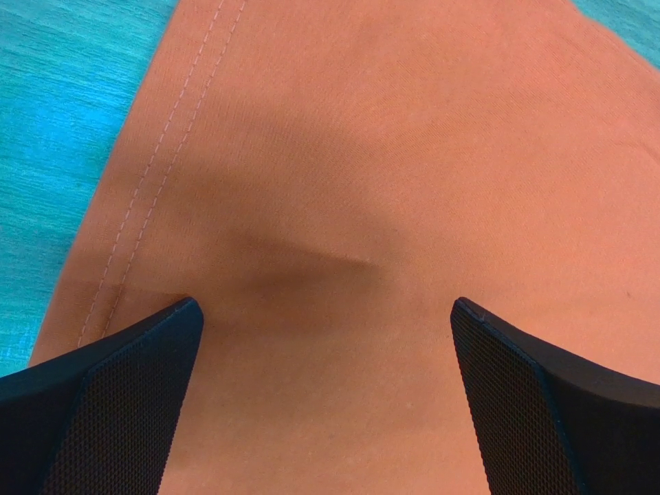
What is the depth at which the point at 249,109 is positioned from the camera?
0.149 metres

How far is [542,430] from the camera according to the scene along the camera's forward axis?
0.081 metres

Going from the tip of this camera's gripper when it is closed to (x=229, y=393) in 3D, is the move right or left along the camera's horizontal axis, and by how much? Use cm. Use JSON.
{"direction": "left", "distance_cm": 3.5}

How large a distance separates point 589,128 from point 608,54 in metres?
0.032

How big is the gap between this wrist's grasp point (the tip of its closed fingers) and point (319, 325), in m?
0.022

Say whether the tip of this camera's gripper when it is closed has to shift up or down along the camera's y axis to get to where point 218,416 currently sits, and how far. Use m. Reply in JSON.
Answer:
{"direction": "down", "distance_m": 0.041}

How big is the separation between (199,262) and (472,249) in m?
0.107

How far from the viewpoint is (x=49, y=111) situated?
0.441ft

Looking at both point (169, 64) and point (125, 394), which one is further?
point (169, 64)

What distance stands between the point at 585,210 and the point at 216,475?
0.190 m

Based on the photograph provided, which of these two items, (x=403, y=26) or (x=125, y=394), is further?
(x=403, y=26)

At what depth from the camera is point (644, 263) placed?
0.699 ft

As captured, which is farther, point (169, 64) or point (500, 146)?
point (500, 146)

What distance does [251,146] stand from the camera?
0.152 m

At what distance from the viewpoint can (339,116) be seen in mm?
158

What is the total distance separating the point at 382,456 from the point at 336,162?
0.123 m

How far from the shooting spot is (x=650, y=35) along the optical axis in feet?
0.640

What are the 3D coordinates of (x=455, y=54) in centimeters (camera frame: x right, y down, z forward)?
(4.7, -7.2, 16.7)

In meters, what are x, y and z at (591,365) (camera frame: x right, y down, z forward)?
(0.053, 0.024, 0.088)

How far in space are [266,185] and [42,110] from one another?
0.069 metres

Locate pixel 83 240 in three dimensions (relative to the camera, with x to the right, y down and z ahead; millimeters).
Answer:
(-78, -2, 143)

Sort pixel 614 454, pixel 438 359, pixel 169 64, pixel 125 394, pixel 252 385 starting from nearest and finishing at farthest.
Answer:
pixel 614 454 < pixel 125 394 < pixel 169 64 < pixel 252 385 < pixel 438 359

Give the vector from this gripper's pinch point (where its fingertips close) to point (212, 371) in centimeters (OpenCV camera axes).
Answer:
(-4.0, 2.3, 1.1)

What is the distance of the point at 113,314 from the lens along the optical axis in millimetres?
148

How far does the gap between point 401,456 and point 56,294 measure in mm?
147

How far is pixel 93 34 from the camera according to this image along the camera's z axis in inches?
5.31

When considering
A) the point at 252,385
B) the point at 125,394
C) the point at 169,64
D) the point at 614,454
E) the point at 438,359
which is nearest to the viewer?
the point at 614,454
